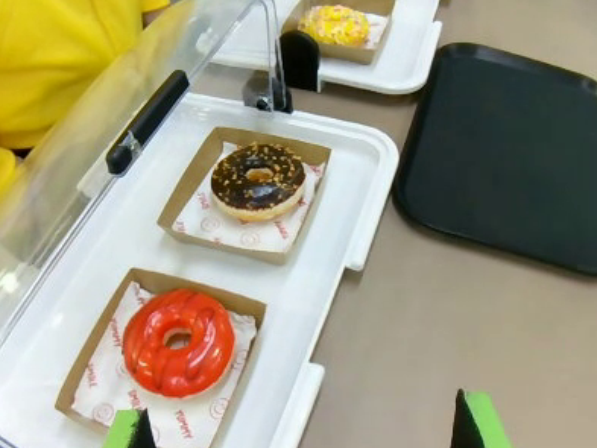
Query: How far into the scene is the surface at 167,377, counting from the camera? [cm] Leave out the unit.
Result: 40.0
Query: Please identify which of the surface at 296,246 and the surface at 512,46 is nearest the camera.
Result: surface at 296,246
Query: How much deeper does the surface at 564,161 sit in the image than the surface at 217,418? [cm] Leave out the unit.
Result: 17.9
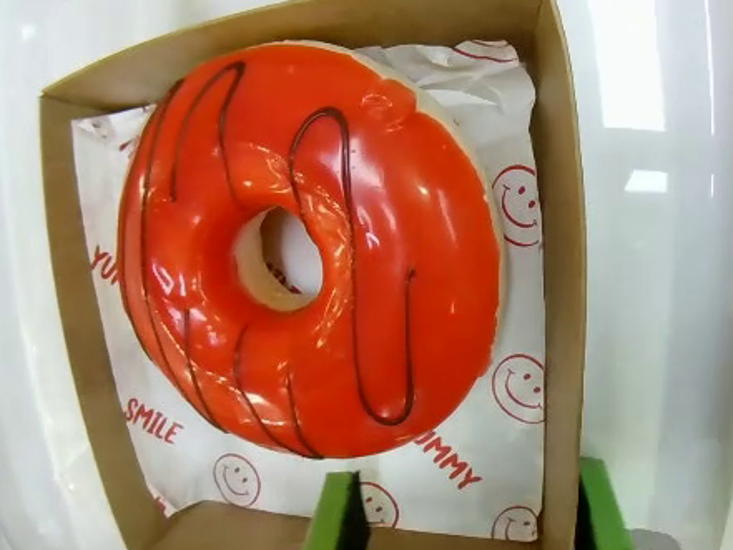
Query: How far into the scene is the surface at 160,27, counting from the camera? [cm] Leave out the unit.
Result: 16.1
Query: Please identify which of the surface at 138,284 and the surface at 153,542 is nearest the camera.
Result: surface at 138,284
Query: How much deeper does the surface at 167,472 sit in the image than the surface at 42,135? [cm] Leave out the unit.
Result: 3.6
